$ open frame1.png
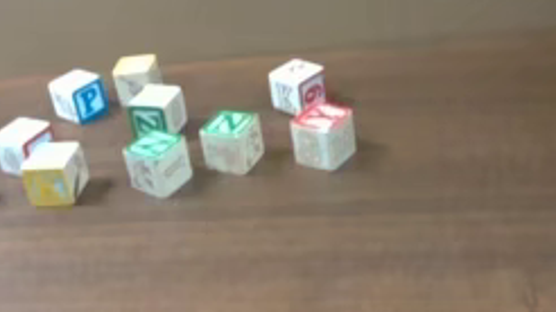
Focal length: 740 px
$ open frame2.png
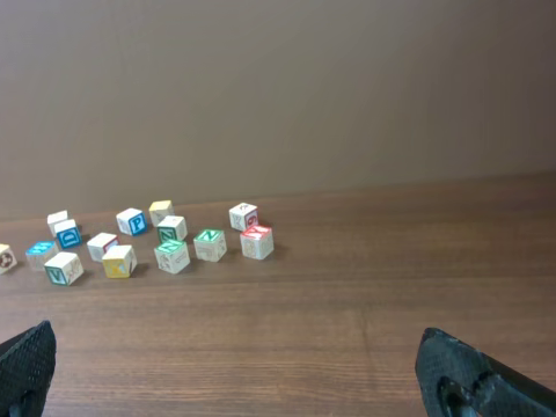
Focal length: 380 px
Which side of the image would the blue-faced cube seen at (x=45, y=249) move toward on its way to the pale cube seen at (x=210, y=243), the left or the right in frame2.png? right
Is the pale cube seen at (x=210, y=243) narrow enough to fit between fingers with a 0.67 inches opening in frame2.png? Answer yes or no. no
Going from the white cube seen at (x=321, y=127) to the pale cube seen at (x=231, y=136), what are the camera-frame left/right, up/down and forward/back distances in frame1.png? left: 2.2 inches, down: 0.2 inches, forward: 0.3 inches
